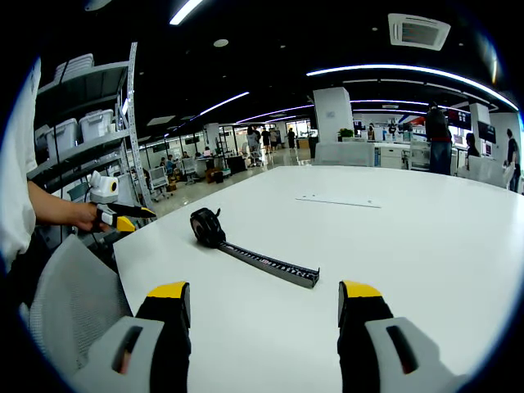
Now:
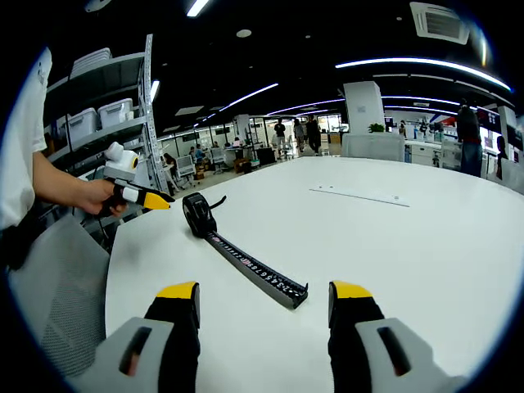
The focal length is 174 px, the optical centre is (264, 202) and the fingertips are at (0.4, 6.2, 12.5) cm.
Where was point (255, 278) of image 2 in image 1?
[277, 272]
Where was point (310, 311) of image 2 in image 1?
[324, 287]
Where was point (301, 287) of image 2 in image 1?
[315, 272]
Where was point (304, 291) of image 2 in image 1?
[317, 274]
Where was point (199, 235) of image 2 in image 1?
[210, 245]
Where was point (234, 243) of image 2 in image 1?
[246, 249]
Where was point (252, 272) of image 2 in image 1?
[273, 268]
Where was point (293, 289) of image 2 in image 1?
[310, 274]
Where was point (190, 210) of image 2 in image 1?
[202, 224]
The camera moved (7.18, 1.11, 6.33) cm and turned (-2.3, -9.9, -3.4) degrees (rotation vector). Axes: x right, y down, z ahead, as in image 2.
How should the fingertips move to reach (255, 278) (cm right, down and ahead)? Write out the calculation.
Match in image 1: (277, 272)
Lens distortion: small
Without the rotation = (277, 272) rotated by (2.3, 9.9, 3.4) degrees = (303, 267)
Disparity in x = 303 − 255 = 48 px
Pixels from centre = 303 − 264 = 39 px
Depth = (focal length × move right − pixels from centre × move ahead) / disparity = (174 × 7.18 − 39 × 6.33) / 48 = (1249.32 − 246.87) / 48 = 1002.45 / 48 = 20.9 cm
Right of the camera ≈ -1.2 cm
Down from the camera ≈ 9.8 cm
Offset = (right, down, depth) − fingertips = (-1.2, 9.8, 20.9) − (0.4, 6.2, 12.5) = (-1.6, 3.6, 8.4) cm
Would closing now pinch that exact spot? no
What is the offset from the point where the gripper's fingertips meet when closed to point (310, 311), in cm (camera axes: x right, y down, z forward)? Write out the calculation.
Match in image 1: (324, 287)
Lens distortion: significant, but it mostly cancels in the depth
Without the rotation = (324, 287) rotated by (2.3, 9.9, 3.4) degrees = (353, 289)
Disparity in x = 353 − 310 = 43 px
Pixels from centre = 353 − 264 = 89 px
Depth = (focal length × move right − pixels from centre × move ahead) / disparity = (174 × 7.18 − 89 × 6.33) / 43 = (1249.32 − 563.37) / 43 = 685.95 / 43 = 16.0 cm
Right of the camera ≈ 5.1 cm
Down from the camera ≈ 12.1 cm
Offset = (right, down, depth) − fingertips = (5.1, 12.1, 16.0) − (0.4, 6.2, 12.5) = (4.7, 5.9, 3.5) cm
Would closing now pinch that exact spot? no
